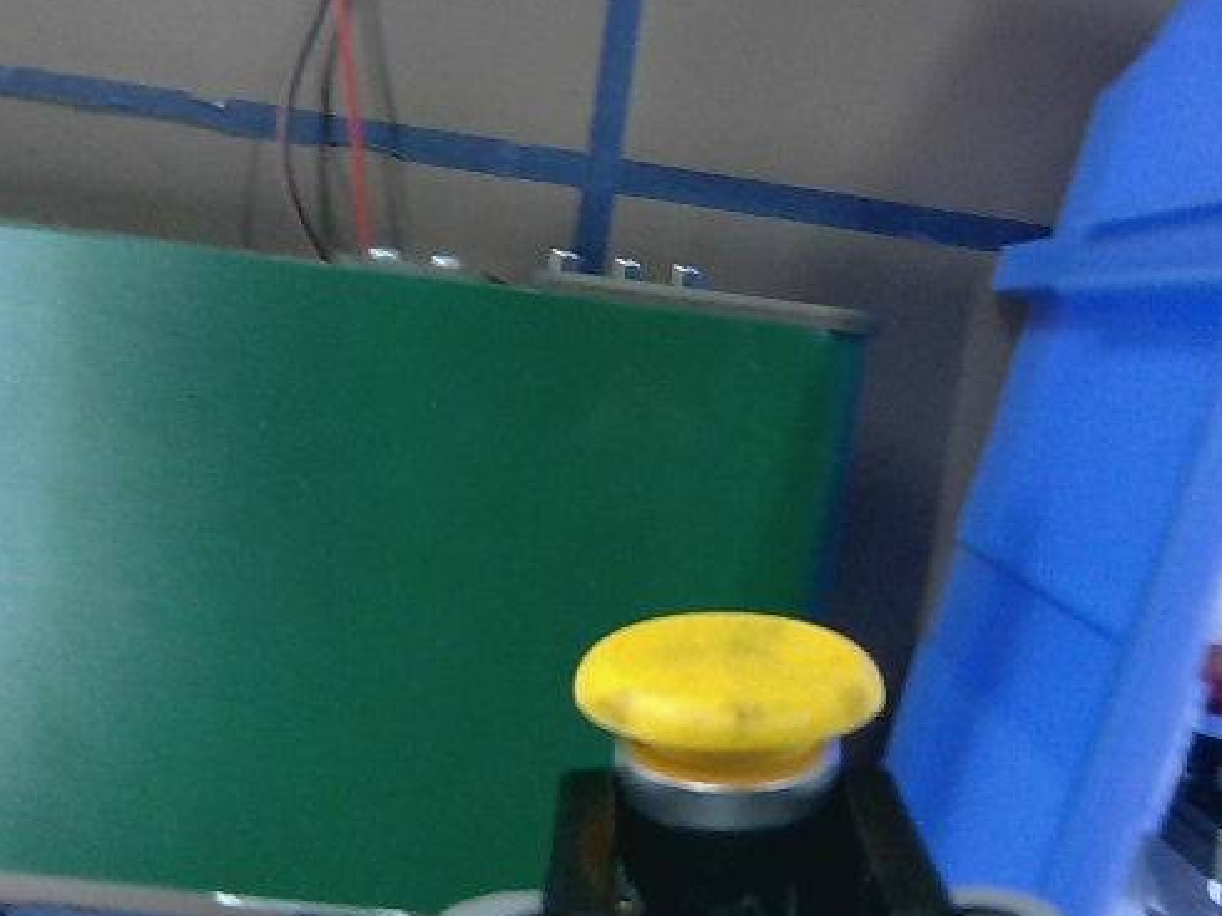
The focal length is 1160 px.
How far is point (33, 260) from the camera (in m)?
0.26
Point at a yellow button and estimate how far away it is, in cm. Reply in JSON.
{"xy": [725, 698], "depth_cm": 14.5}
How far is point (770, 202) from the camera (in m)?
0.33
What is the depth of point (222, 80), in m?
0.32
